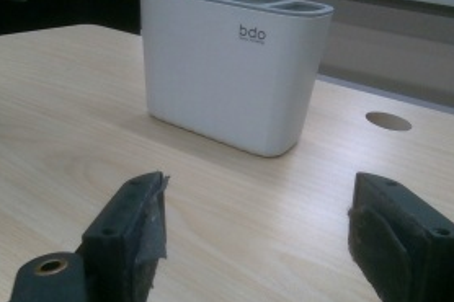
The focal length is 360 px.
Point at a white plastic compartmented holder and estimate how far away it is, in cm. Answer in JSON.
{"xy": [232, 64], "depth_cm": 26.1}
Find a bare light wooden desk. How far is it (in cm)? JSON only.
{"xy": [4, 124], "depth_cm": 29.6}
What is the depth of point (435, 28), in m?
1.295
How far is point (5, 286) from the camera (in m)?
0.167
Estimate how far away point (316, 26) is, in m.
0.241
